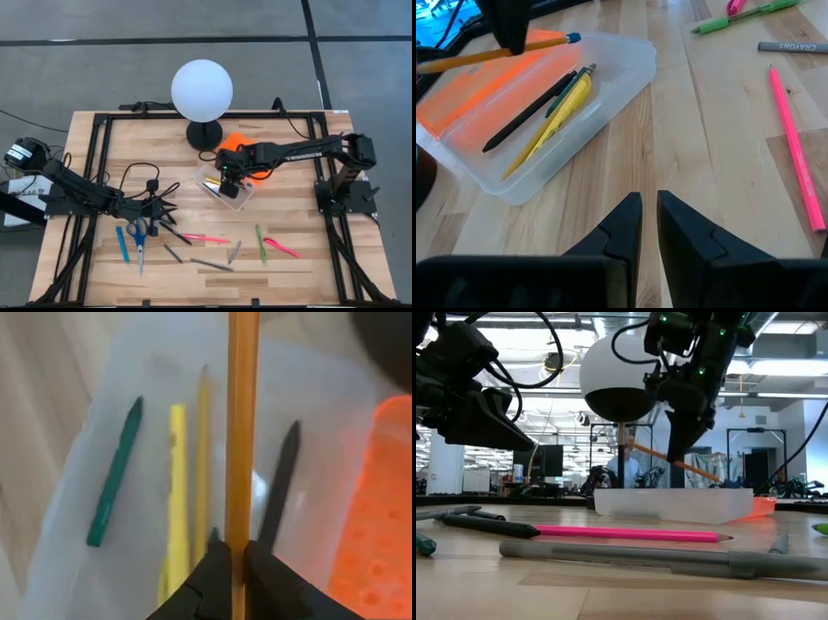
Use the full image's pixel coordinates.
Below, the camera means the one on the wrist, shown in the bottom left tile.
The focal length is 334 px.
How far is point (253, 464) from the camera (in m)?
0.192
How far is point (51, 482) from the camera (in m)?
0.191
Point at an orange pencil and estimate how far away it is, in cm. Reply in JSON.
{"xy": [240, 435], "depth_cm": 8.7}
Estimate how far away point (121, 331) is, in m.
0.198
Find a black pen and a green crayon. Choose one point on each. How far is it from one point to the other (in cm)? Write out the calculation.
Black pen: pixel (282, 481), depth ~ 18.7 cm
Green crayon: pixel (116, 469), depth ~ 18.6 cm
Offset across the image ~ 9.3 cm
Depth offset = 18.7 - 18.6 = 0.1 cm
Straight-line distance = sqrt(offset across the image**2 + depth offset**2) = sqrt(9.3**2 + 0.1**2) = 9.3 cm
